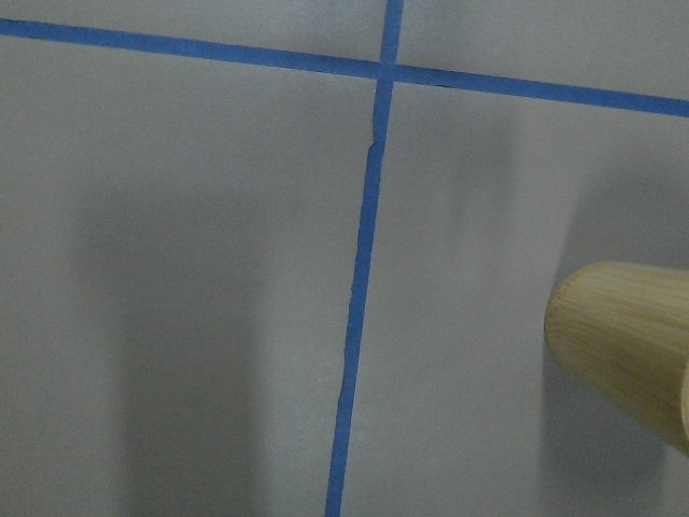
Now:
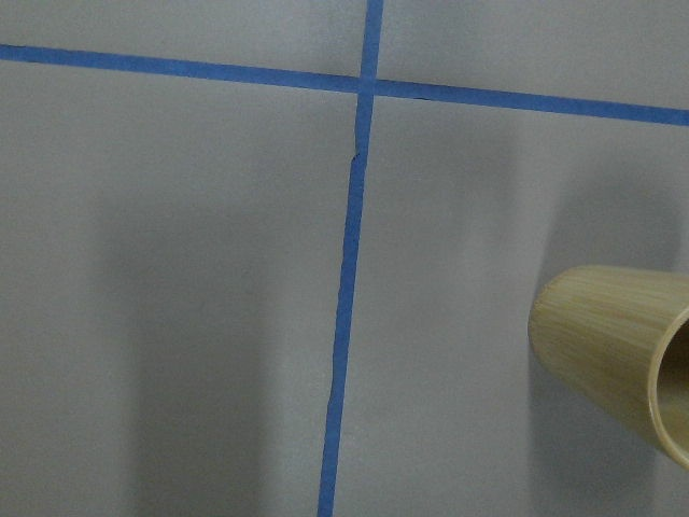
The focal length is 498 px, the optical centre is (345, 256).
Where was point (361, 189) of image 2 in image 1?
[377, 179]
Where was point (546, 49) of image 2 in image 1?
[572, 37]
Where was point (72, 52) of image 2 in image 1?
[76, 28]
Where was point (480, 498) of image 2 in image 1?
[490, 493]
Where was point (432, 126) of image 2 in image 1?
[452, 115]
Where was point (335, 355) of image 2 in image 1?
[347, 349]
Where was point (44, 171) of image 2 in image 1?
[46, 154]
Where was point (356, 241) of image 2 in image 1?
[371, 233]
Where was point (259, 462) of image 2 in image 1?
[268, 456]
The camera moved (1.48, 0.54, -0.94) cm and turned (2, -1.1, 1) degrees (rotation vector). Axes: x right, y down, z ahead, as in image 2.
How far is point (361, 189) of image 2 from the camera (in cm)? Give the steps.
In image 1: (377, 179)
Lens distortion: small
Corrected for the turn = (377, 179) rotated by (-2, 1.1, -1) degrees = (385, 196)
Shift in x = 385 - 361 = 24 px
Pixels from centre = 385 - 345 = 40 px
Depth = (focal length × move right - pixels from centre × move ahead) / shift = (498 × 1.48 - 40 × (-0.94)) / 24 = (737.04 - (-37.6)) / 24 = 774.64 / 24 = 32.3 cm
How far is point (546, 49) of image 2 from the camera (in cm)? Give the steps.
In image 1: (572, 37)
Lens distortion: small
Corrected for the turn = (572, 37) rotated by (-2, 1.1, -1) degrees = (576, 52)
Shift in x = 576 - 546 = 30 px
Pixels from centre = 576 - 345 = 231 px
Depth = (focal length × move right - pixels from centre × move ahead) / shift = (498 × 1.48 - 231 × (-0.94)) / 30 = (737.04 - (-217.14)) / 30 = 954.18 / 30 = 31.8 cm
